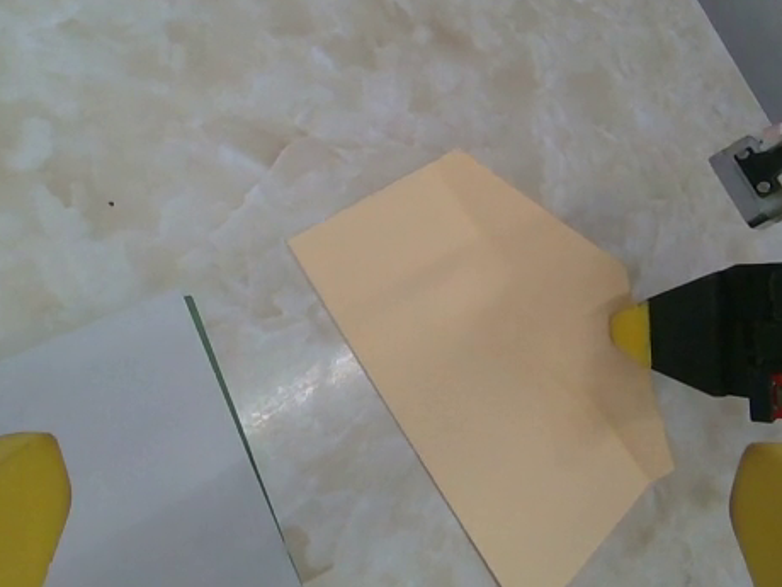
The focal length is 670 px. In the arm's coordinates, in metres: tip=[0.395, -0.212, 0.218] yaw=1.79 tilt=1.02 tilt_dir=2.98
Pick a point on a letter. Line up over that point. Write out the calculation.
Letter: pixel (119, 468)
Going straight down, the gripper lands at: (121, 522)
Error right in the picture ≈ -0.004 m
Error up in the picture ≈ 0.018 m
Picture right, in the arm's axes = (cos(yaw), sin(yaw)) = (cos(1.79), sin(1.79)) = (-0.217, 0.976)
Picture up, in the arm's axes = (-sin(yaw), cos(yaw)) = (-0.976, -0.217)
Move = error right * picture right + error up * picture up = -0.004 * (-0.217, 0.976) + 0.018 * (-0.976, -0.217) = (-0.017, -0.008) m
Target = tip + move = (0.395, -0.212) + (-0.017, -0.008) = (0.378, -0.220) m
Length of the move = sqrt((-0.017)^2 + (-0.008)^2) = 0.019 m
Lined up before the move (within 0.02 m)? 0.019 < 0.02, so yes
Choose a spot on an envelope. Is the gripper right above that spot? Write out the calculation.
Envelope: pixel (475, 344)
Going straight down, the gripper lands at: (121, 522)
Error right in the picture ≈ 0.164 m
Error up in the picture ≈ 0.094 m
Picture right, in the arm's axes = (cos(yaw), sin(yaw)) = (cos(1.79), sin(1.79)) = (-0.217, 0.976)
Picture up, in the arm's axes = (-sin(yaw), cos(yaw)) = (-0.976, -0.217)
Move = error right * picture right + error up * picture up = 0.164 * (-0.217, 0.976) + 0.094 * (-0.976, -0.217) = (-0.127, 0.140) m
Target = tip + move = (0.395, -0.212) + (-0.127, 0.140) = (0.268, -0.072) m
Length of the move = sqrt((-0.127)^2 + 0.140^2) = 0.189 m
Lined up (within 0.02 m)? 0.189 >= 0.02, so no
